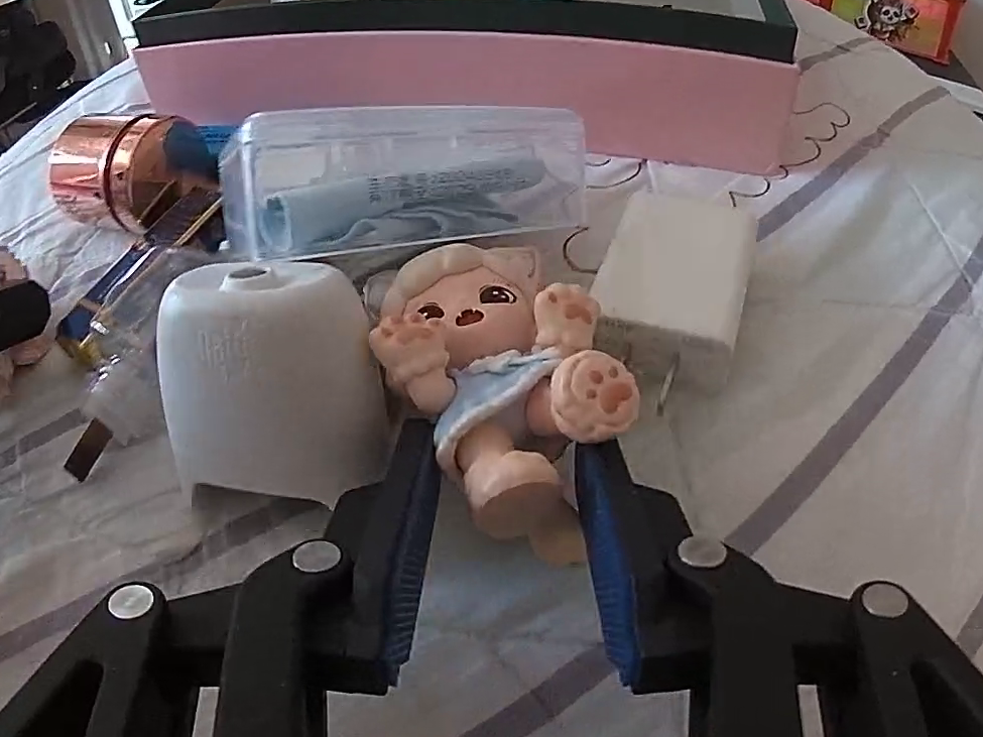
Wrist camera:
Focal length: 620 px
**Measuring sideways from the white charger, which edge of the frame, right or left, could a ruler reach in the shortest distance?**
Right.

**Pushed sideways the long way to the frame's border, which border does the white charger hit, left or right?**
Left.

